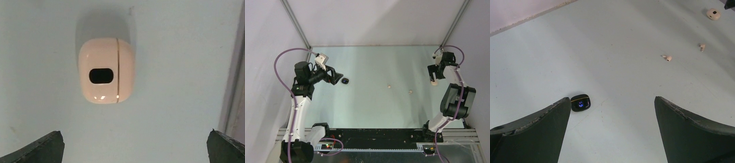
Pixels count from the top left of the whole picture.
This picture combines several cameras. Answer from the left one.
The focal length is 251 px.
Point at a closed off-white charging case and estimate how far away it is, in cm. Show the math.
Pixel: (106, 70)
Edge pixels: (106, 38), (106, 103)
Size in pixels = 103 - 38 = 65 px
Physical size: about 5.2 cm
Distance = focal length * physical size / size in pixels = 251 * 5.2 / 65 = 20.1 cm
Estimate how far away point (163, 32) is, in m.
0.218
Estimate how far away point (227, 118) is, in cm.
27.8
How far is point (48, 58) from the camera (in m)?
0.201
